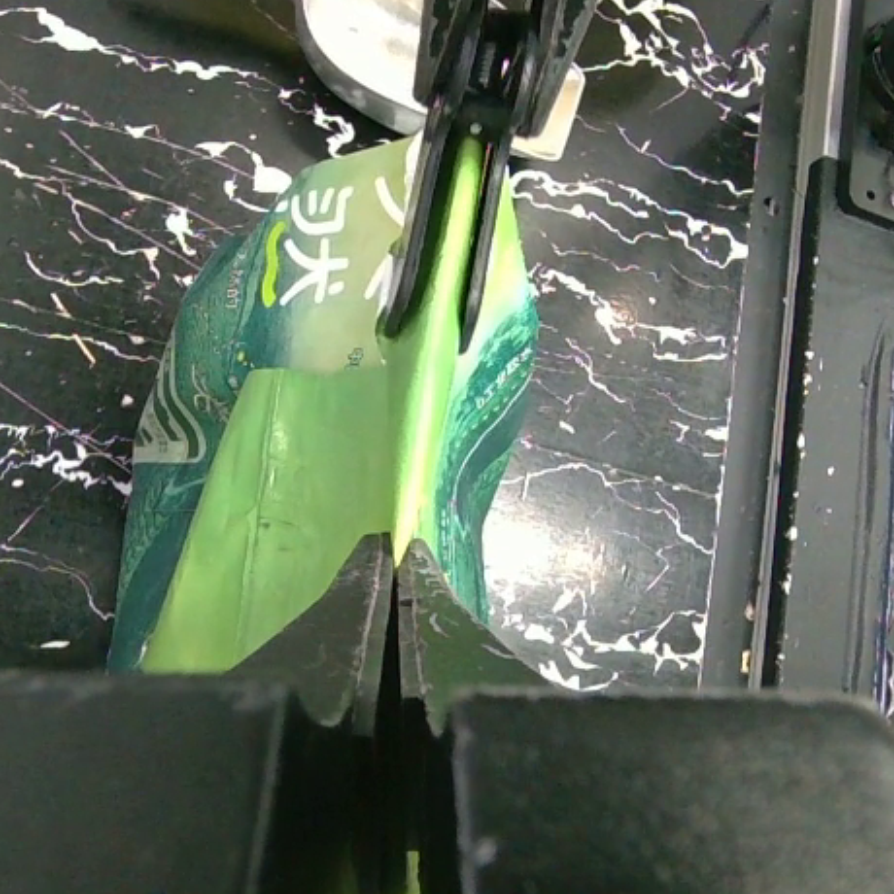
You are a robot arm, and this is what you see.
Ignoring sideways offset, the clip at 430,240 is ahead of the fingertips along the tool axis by 2.0 in.
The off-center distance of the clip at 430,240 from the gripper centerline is 0.3 in to the right.
